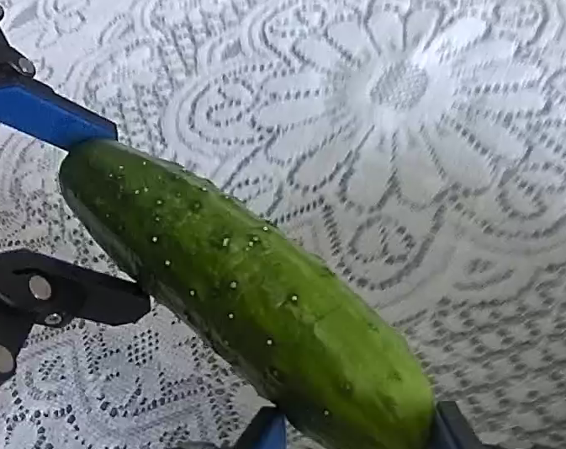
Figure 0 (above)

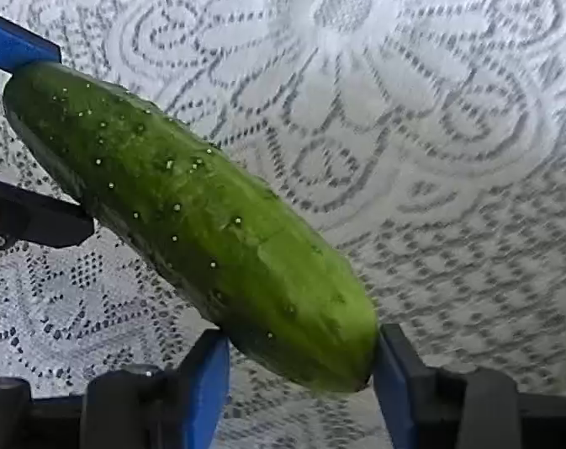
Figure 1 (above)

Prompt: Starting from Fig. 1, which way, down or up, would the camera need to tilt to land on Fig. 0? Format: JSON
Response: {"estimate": "up"}

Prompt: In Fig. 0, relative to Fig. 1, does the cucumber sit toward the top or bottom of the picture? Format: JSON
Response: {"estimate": "bottom"}

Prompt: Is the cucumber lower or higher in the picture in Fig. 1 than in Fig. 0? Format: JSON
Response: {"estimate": "higher"}

